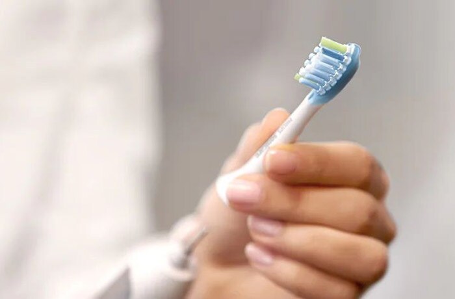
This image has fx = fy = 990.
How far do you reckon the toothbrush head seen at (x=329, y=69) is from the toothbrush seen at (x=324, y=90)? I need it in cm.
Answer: Best guess: 0.9 cm.
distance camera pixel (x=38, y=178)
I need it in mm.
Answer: I'd say 503 mm.
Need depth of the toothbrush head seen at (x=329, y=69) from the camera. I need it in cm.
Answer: 35.8 cm, roughly.
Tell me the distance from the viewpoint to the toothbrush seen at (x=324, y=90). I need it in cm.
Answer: It's roughly 36.3 cm from the lens.
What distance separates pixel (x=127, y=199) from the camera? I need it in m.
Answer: That's 0.525 m.
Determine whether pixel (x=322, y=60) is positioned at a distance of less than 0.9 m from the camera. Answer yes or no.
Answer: yes
